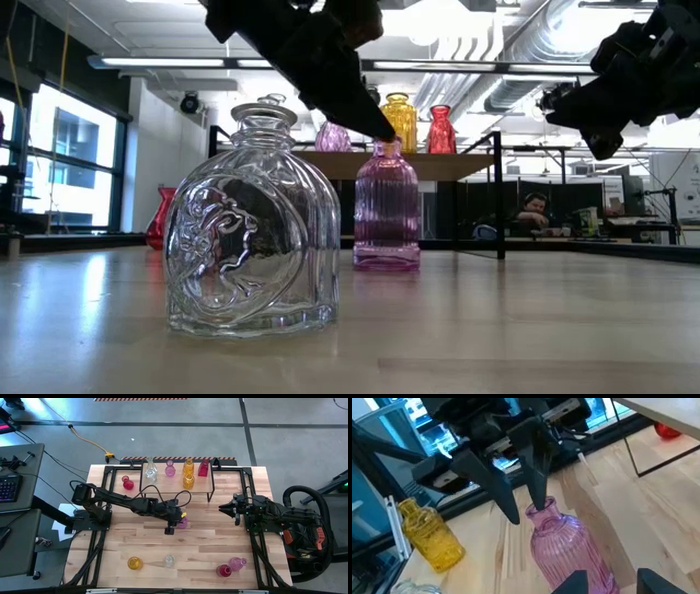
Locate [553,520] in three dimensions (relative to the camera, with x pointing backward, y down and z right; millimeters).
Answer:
(-295, 22, 26)

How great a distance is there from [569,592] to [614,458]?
0.607 meters

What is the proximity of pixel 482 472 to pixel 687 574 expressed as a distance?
0.226 meters

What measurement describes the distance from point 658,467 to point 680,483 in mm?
82

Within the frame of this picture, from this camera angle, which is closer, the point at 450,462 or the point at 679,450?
the point at 450,462

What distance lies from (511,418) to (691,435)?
161 millimetres

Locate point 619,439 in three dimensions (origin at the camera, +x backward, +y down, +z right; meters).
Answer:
(-0.738, -0.131, 0.216)

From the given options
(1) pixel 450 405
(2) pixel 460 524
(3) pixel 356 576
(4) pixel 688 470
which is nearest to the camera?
(1) pixel 450 405

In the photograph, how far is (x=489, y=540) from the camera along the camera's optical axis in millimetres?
602

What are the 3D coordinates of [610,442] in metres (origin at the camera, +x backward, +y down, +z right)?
(-0.744, -0.124, 0.196)

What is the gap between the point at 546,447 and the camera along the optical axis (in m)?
0.329

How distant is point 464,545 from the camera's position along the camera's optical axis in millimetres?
634

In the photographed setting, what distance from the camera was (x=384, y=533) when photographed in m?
0.864

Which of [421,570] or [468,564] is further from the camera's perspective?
[421,570]

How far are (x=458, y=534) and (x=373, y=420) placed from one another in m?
1.352

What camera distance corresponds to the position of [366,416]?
5.832 ft

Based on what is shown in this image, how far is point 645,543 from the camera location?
0.377 metres

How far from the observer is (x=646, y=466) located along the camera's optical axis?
55.4cm

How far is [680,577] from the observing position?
0.304 metres

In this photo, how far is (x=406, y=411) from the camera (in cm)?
205.4

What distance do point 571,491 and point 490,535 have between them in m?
0.172

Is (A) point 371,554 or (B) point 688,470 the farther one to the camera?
(A) point 371,554

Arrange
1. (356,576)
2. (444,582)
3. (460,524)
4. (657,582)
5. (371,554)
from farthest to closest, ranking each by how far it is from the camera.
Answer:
(356,576) → (371,554) → (460,524) → (444,582) → (657,582)
